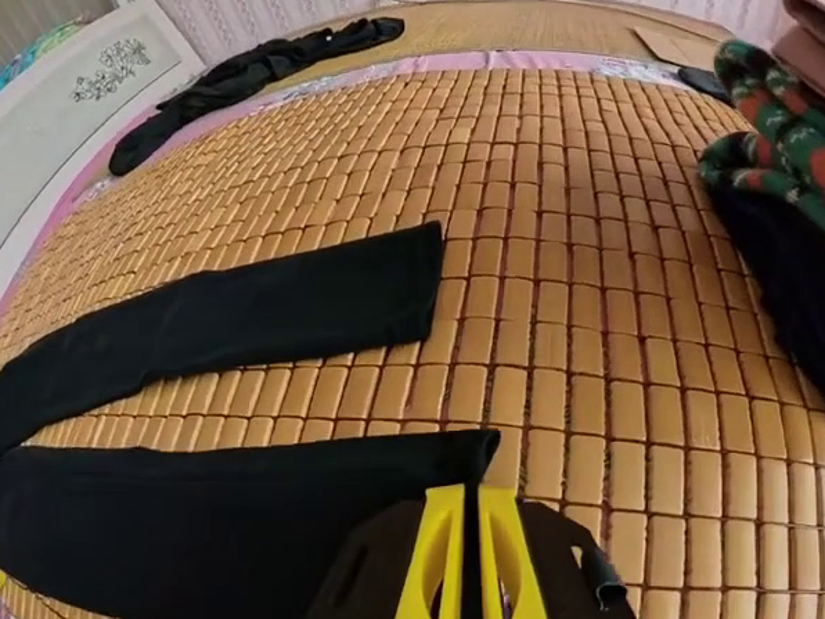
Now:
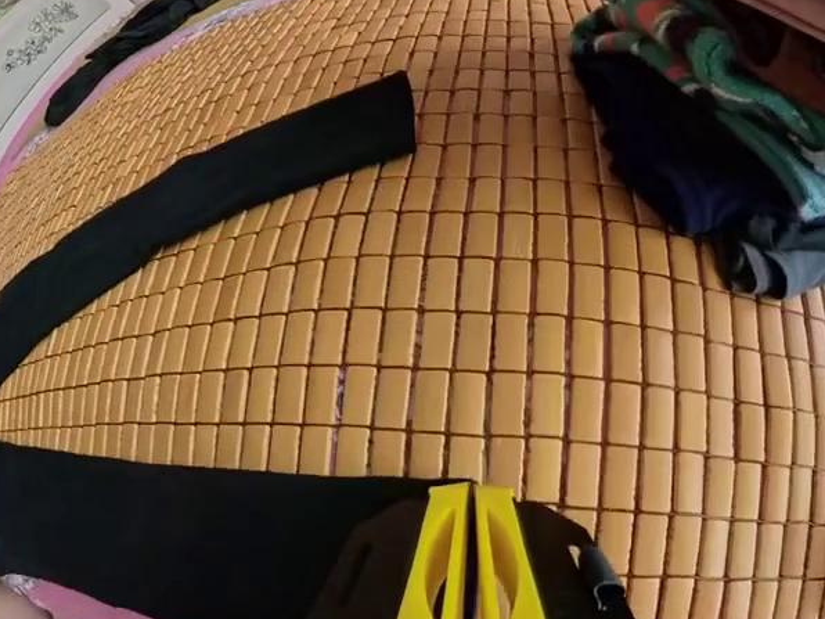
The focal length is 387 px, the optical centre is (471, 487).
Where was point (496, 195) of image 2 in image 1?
[674, 366]
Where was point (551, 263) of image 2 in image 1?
[739, 458]
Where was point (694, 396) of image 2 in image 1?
out of view
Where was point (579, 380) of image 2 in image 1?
[768, 595]
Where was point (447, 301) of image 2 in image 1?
[637, 500]
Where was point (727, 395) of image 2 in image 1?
out of view
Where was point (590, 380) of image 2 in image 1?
[777, 594]
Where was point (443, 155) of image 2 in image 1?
[606, 304]
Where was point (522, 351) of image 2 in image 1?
[716, 564]
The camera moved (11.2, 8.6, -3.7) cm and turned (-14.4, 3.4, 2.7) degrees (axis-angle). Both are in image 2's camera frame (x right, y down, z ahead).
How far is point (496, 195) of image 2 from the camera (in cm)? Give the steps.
Same point in image 1: (674, 366)
Lens distortion: too large to triangulate
Estimated depth: about 27.9 cm
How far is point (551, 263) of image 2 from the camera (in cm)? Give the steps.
Same point in image 1: (739, 458)
Lens distortion: too large to triangulate
Estimated depth: about 27.4 cm
